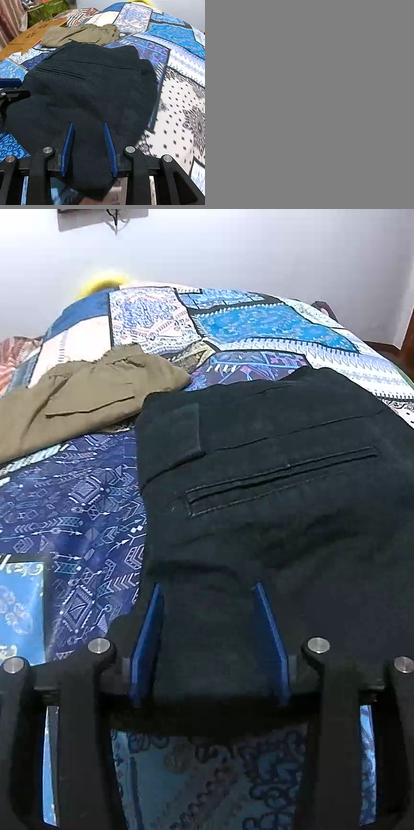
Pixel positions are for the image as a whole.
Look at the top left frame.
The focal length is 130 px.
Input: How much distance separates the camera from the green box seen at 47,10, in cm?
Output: 112.4 cm
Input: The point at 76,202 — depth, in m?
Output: 0.093 m
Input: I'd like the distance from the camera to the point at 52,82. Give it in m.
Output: 0.158 m
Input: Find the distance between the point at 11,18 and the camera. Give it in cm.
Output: 104.9 cm
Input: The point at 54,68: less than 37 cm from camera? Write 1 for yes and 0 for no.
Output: 1
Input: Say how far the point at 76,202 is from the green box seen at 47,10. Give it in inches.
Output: 68.2 in
